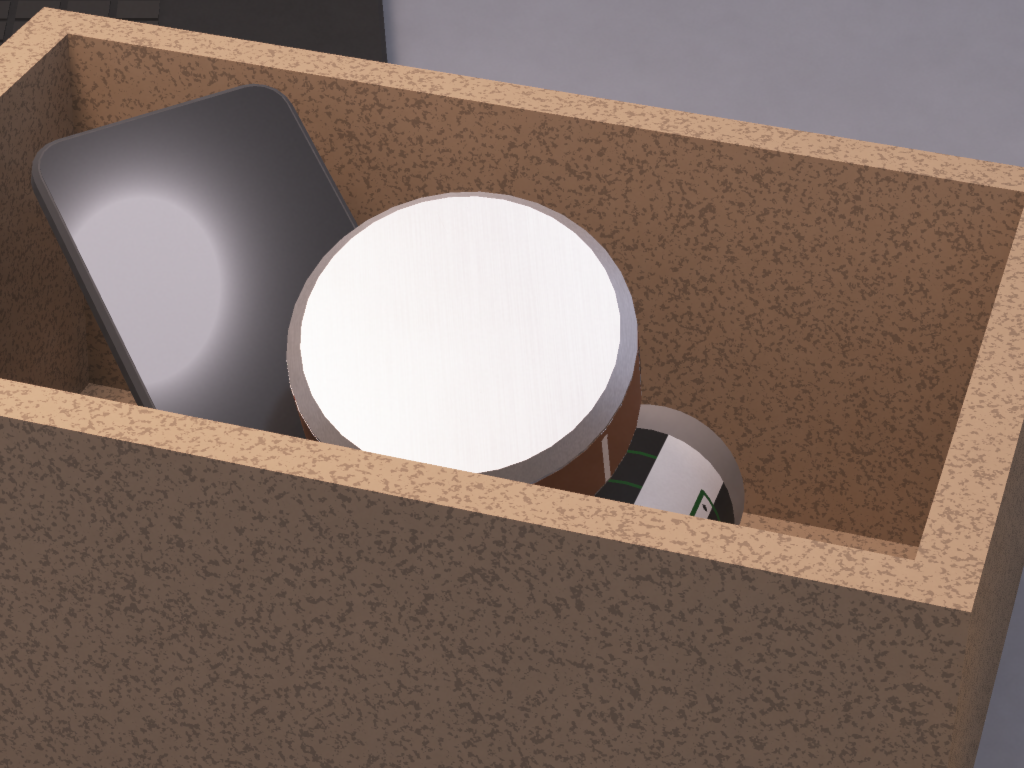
If I drew a straight line from the can at (471,343) to the point at (546,493), how long would it be? I need it in millimetres. Digits only.

77

What's the range from the camera to the can at (471,343)? I need it in millimetres. Digits only.

645

does the point at (18,51) sit closer to the lens than the point at (109,484) does
(Y/N)

N

From where the camera stands, is the point at (882,713) or the point at (104,355) closer?

point at (882,713)

Looking at this photo, is the point at (546,493) or the point at (795,143) farther from where the picture was taken?

point at (795,143)

